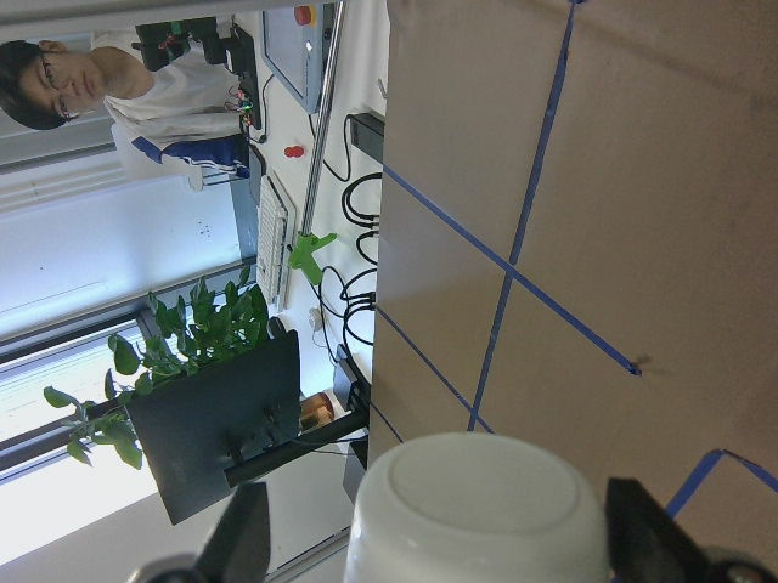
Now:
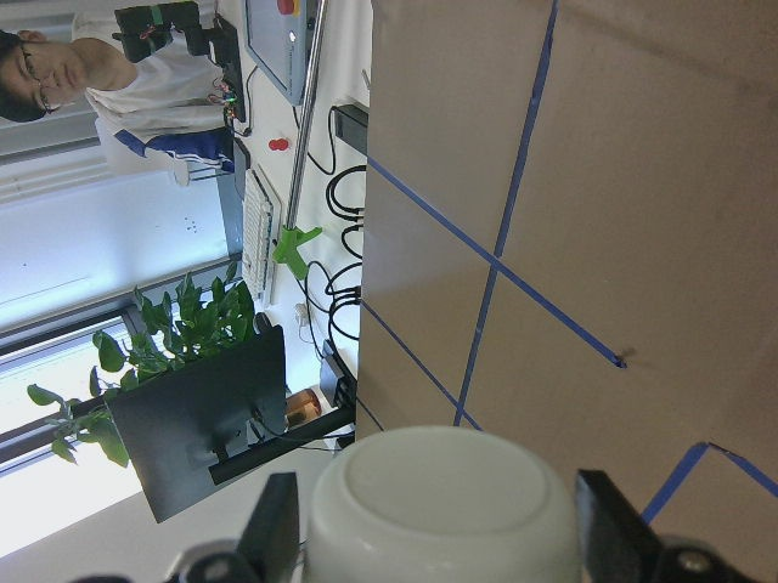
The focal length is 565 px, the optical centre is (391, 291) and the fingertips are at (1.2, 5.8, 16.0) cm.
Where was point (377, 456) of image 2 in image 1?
[417, 460]
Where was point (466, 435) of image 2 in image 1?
[499, 442]
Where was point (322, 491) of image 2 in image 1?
[368, 492]
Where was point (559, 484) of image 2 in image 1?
[588, 487]
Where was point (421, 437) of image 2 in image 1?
[457, 443]
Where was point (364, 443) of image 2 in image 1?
[401, 449]
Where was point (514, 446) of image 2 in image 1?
[544, 452]
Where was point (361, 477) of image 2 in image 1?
[403, 480]
